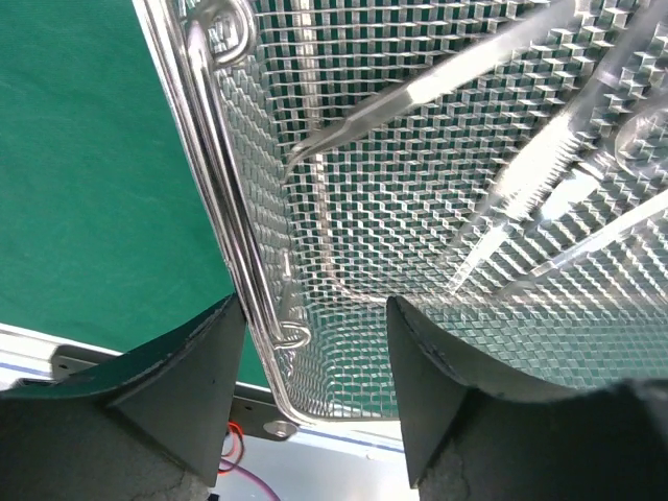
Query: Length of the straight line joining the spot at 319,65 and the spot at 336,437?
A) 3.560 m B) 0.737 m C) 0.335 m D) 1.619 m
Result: C
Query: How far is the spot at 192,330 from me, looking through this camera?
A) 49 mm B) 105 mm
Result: B
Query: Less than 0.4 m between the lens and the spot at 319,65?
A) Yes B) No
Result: A
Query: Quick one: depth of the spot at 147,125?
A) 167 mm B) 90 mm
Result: A
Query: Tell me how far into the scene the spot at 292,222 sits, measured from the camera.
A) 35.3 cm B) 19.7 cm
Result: B
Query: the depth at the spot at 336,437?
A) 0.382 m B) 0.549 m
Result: A
